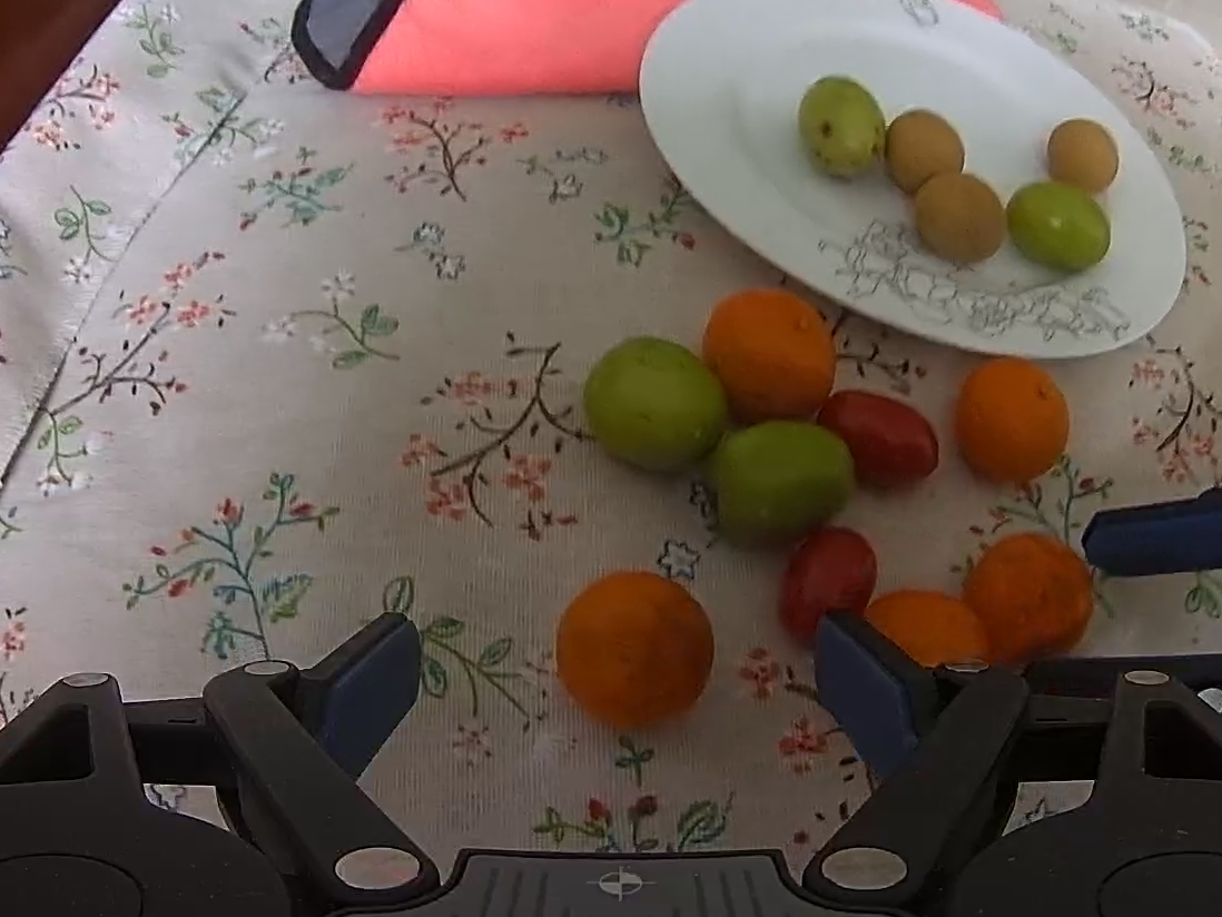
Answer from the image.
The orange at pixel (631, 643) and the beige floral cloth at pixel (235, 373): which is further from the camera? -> My answer is the beige floral cloth.
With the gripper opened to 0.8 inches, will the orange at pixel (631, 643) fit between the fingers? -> nope
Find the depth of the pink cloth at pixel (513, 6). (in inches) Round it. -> The pink cloth at pixel (513, 6) sits about 11 inches away.
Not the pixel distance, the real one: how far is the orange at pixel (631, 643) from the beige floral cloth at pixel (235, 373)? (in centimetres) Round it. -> Close to 14 centimetres.
